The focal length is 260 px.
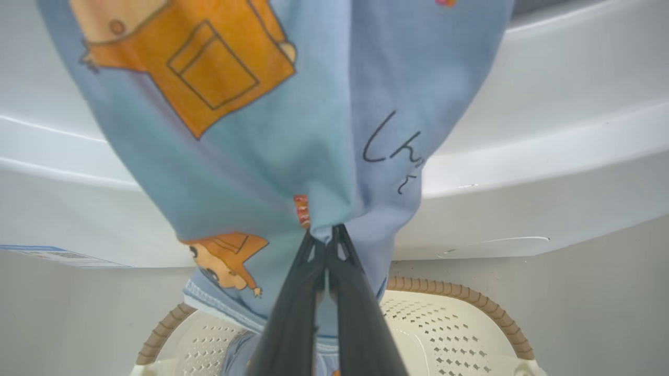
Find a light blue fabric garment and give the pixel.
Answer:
[292, 129]

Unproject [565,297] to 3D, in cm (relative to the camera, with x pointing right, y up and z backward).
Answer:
(30.4, -14.9, -32.6)

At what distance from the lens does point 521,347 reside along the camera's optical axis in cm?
18.0

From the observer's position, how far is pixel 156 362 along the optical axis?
174 mm

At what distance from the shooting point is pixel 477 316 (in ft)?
0.661

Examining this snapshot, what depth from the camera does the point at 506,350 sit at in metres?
0.191

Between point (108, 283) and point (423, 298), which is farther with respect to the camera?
point (108, 283)

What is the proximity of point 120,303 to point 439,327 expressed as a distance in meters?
0.365

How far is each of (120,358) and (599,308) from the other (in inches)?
23.33

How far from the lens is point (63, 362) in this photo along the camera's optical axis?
0.884 ft

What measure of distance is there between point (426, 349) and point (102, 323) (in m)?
0.378

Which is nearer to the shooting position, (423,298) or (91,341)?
(423,298)

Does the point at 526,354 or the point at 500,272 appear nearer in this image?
the point at 526,354

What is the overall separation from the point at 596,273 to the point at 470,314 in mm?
291

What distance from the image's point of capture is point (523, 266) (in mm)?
342

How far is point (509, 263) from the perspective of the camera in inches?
13.47

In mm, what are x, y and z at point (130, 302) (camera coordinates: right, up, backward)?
(-247, -144, -303)

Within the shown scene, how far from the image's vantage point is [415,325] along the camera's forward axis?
0.275 metres
